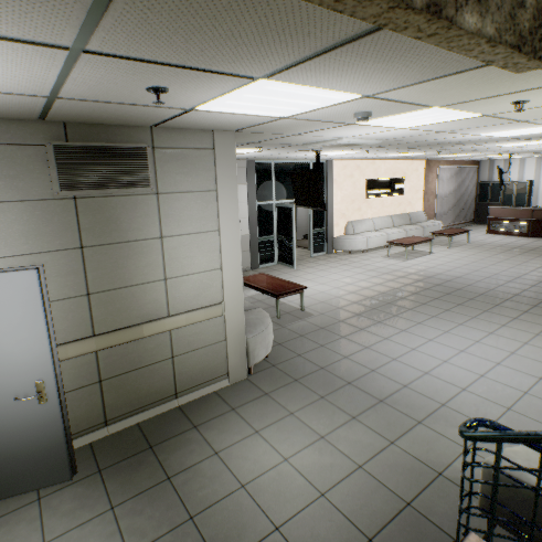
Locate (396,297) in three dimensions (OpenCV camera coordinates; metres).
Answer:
(2.82, 0.57, 8.07)

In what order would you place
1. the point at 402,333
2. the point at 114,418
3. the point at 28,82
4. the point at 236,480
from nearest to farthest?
the point at 28,82 → the point at 236,480 → the point at 114,418 → the point at 402,333

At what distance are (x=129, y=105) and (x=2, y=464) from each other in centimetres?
322

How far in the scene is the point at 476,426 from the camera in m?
2.57

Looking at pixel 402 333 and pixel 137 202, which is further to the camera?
pixel 402 333

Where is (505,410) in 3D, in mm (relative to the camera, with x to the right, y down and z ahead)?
(2684, 1585, 4227)

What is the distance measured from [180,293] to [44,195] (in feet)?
5.66

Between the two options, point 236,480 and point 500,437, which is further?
point 236,480

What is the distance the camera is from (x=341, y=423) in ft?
13.4

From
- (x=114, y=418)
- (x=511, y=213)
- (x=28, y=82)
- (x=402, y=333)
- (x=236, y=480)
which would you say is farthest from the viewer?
(x=511, y=213)

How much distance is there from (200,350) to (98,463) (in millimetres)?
1534

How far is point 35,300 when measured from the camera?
2.90m

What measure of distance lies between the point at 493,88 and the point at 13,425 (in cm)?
472

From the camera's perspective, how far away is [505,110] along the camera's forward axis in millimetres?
3560

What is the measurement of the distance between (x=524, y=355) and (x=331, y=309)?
129 inches

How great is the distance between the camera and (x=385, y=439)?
150 inches

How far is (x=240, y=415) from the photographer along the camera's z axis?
4.24 m

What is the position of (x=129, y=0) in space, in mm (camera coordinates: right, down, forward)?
(-468, -896, 1108)

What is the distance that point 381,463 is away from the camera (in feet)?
11.5

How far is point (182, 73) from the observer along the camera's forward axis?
1.89 meters

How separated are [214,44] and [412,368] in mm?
4898

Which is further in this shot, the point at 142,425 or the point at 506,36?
the point at 142,425

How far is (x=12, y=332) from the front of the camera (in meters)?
2.89
